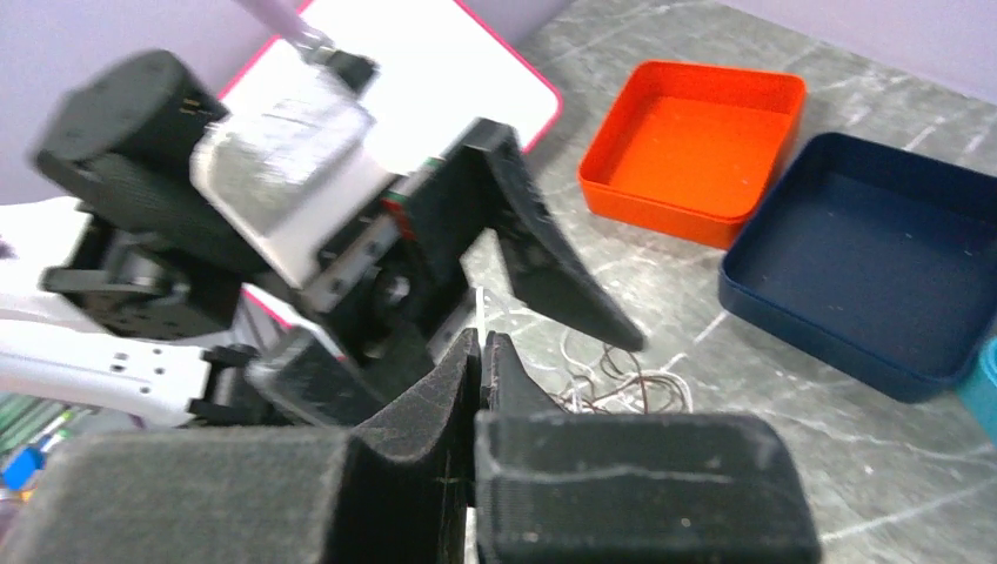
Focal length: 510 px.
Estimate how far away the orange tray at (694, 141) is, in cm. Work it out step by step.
Real size: about 19.1 cm
Edges: (603, 119), (781, 168)
Size in pixels = sqrt((781 - 603)^2 + (168 - 119)^2) = 185 px
Distance = focal length * real size / size in pixels = 510 * 19.1 / 185 = 52.7 cm
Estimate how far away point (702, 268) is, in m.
0.511
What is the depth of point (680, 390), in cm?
46.4
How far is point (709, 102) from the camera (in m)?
0.596
